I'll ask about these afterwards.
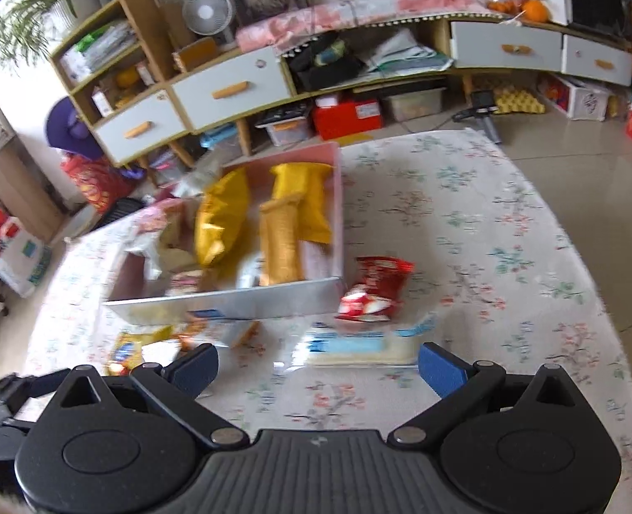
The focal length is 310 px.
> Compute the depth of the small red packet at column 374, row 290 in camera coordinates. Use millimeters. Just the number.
213
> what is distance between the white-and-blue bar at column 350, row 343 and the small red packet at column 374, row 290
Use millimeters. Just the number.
42
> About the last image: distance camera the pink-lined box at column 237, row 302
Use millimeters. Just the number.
235
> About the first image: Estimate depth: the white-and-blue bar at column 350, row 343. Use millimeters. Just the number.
195
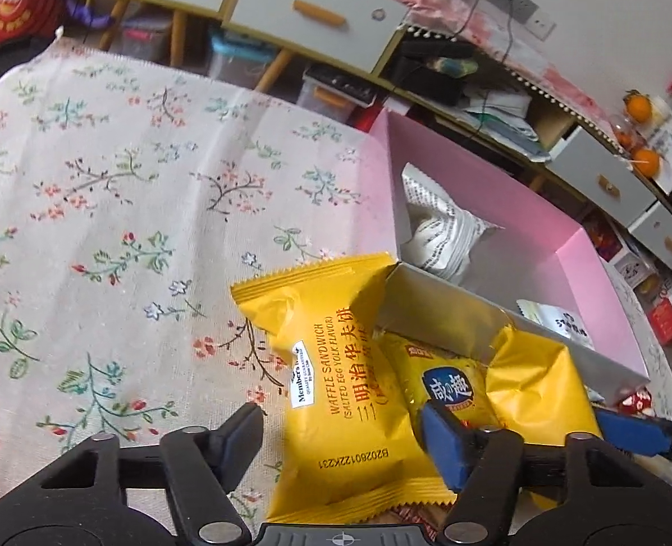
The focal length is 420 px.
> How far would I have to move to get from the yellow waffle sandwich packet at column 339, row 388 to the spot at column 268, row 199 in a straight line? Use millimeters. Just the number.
157
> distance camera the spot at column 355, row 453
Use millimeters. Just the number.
122
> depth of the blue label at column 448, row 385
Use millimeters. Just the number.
177
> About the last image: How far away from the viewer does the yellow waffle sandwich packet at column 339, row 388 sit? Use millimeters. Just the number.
135
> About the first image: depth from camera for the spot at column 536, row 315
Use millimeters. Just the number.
190
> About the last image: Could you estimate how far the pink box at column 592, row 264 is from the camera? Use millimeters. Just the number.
357
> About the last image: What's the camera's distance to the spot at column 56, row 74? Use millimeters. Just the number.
253
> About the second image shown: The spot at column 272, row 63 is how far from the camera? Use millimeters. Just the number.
921
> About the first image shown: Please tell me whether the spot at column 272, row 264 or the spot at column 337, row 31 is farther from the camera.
spot at column 337, row 31
